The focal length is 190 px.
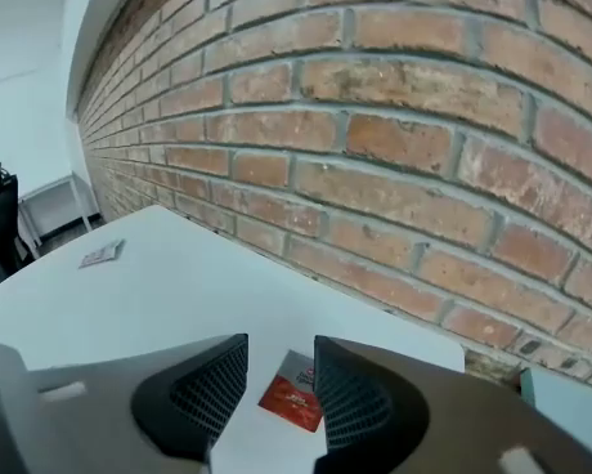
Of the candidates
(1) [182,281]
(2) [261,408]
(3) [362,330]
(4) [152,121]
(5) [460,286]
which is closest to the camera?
(2) [261,408]

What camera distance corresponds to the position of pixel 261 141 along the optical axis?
0.251 meters

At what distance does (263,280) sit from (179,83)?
0.405m

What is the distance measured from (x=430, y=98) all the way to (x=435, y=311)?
0.772 ft

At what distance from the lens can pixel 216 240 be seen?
1.243ft

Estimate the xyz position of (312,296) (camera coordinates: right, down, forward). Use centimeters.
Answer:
(2.4, 8.6, 27.0)

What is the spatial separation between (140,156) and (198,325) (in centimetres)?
58.3

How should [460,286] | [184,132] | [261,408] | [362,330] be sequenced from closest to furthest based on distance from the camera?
[261,408], [460,286], [362,330], [184,132]

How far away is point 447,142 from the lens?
0.473 ft

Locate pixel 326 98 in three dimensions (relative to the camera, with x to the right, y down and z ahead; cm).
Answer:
(3.4, -15.0, 18.6)

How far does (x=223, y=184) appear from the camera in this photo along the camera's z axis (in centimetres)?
33.0

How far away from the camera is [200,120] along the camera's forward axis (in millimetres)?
295

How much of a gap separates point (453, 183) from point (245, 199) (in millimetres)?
283

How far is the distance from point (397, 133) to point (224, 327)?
28.6 cm

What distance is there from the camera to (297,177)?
0.806ft

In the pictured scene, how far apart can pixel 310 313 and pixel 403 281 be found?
125 mm

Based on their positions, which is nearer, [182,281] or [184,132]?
[182,281]

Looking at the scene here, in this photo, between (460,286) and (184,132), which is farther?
(184,132)

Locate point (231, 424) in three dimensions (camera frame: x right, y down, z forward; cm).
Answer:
(-5.6, 16.7, 12.3)

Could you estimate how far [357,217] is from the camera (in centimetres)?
22.4

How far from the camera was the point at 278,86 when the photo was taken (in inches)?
8.10

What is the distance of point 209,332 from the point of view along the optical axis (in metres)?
0.204
